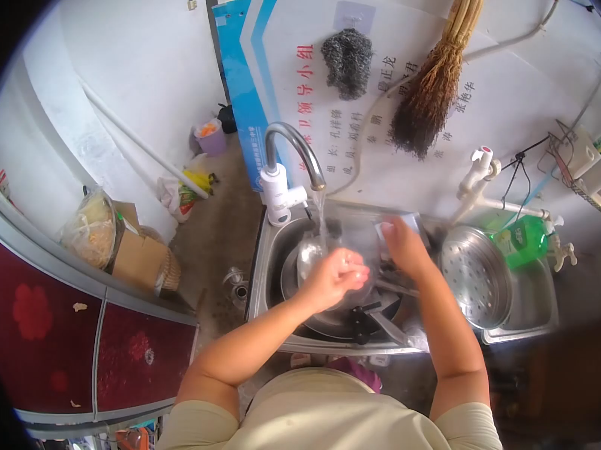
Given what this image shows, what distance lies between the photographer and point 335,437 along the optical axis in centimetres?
16.3

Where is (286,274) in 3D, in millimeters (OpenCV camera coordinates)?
(-39, 130, 599)

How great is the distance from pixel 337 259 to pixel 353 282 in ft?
0.15

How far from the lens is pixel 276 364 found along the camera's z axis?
1.12 metres

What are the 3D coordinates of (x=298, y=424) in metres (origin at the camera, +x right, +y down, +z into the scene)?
(-0.009, 0.211, 0.178)

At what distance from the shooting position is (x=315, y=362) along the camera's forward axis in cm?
110.6

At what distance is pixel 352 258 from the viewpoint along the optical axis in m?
0.36

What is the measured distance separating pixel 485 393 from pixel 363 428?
8.17 inches

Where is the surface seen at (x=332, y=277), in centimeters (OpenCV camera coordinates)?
(4.6, 7.6, 32.7)

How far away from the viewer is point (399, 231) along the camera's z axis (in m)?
0.37

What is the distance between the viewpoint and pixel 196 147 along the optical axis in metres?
1.87

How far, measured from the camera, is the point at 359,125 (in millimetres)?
408

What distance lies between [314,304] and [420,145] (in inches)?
12.16

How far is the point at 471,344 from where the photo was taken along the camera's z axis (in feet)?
0.80

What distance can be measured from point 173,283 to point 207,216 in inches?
21.94

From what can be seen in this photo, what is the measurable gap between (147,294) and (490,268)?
1.35m

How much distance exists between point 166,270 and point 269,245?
941 mm

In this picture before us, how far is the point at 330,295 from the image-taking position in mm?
320
